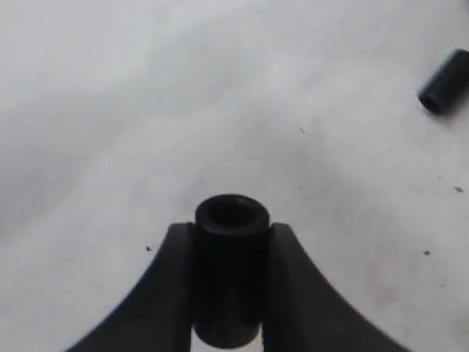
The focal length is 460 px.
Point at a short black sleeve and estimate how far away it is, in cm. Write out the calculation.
Position in the image: (228, 304)
Edges: (229, 348), (234, 194)
Apparent size = sqrt((234 - 229)**2 + (348 - 194)**2) = 154 px
Real size ~ 3.9 cm
Distance from the camera = focal length * real size / apparent size = 460 * 3.9 / 154 = 11.6 cm
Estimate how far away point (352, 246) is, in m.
0.239
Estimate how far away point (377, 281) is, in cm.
22.6
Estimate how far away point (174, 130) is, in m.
0.328
